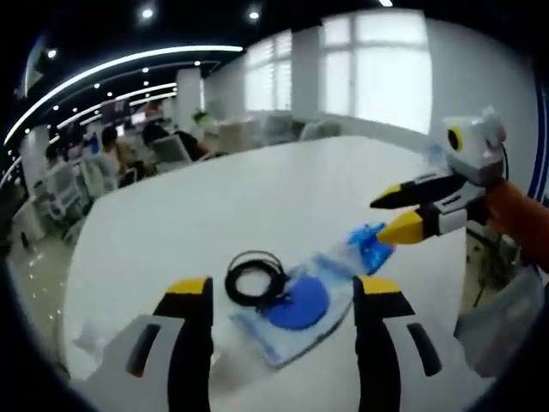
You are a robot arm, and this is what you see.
depth reading for the surface at (186, 262) = 0.33 m.
the surface at (262, 80) compared to the surface at (298, 343), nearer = The surface at (298, 343).
the surface at (212, 87) vs the surface at (180, 72) depth delta = 1.35 m.
